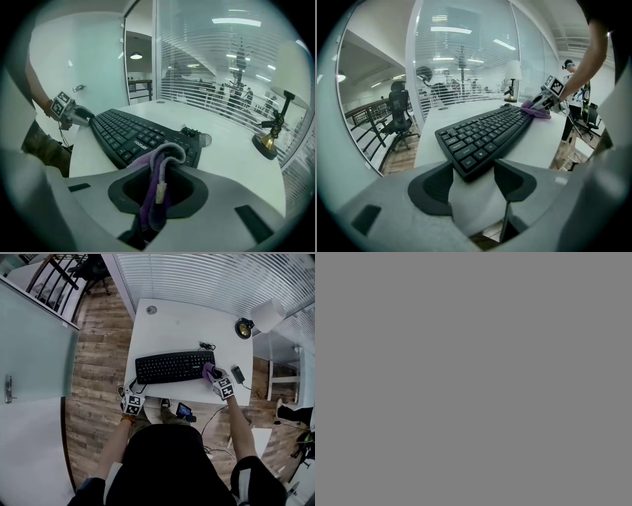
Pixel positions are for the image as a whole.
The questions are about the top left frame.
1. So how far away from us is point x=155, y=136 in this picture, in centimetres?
17.5
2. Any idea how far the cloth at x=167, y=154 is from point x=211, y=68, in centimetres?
47.9
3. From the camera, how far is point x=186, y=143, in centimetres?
15.5
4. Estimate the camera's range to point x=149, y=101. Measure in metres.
0.558
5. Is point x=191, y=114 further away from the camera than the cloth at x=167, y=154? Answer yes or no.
yes
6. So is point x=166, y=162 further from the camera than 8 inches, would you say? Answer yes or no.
no
